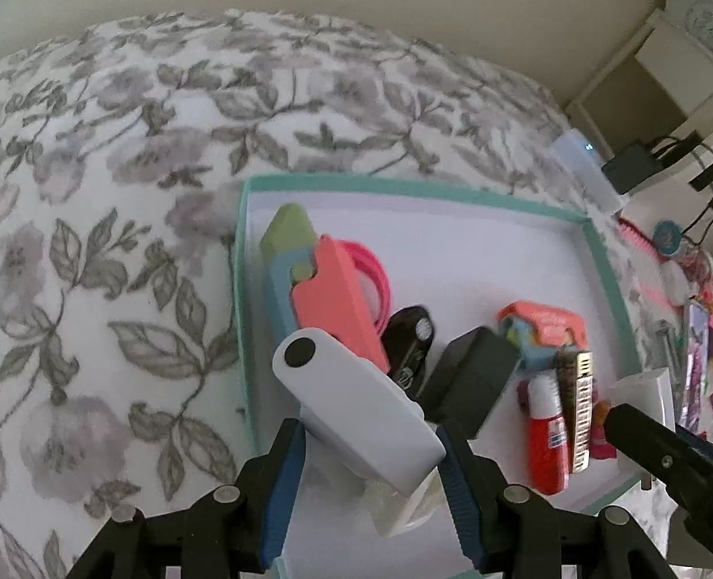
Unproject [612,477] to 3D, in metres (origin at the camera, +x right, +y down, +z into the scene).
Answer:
(0.210, 0.144, 0.200)

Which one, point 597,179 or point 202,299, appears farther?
point 597,179

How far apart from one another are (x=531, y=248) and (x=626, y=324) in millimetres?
109

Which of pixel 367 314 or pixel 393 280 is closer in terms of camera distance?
pixel 367 314

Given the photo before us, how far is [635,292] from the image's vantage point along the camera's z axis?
30.5 centimetres

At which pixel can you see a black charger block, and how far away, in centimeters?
(469,380), 15.5 centimeters

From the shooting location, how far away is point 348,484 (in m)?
0.157

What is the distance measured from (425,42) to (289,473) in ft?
1.670

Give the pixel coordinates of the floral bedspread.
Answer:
(53, 265)

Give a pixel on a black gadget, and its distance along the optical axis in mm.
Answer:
(412, 340), 164 mm

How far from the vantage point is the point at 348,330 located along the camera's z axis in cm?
14.4

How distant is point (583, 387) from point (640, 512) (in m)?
0.186

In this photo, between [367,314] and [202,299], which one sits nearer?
[367,314]

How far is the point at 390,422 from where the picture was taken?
84 mm

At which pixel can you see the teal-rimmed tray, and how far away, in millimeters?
[607, 288], 255 millimeters

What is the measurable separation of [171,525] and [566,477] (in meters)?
0.215

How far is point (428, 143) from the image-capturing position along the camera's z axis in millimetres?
285

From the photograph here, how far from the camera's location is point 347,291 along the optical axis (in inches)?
6.01

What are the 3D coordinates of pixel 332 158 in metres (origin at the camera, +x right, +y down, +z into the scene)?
(-0.018, -0.097, 0.246)

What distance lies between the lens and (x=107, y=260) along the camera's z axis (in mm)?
173

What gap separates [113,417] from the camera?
14.1cm
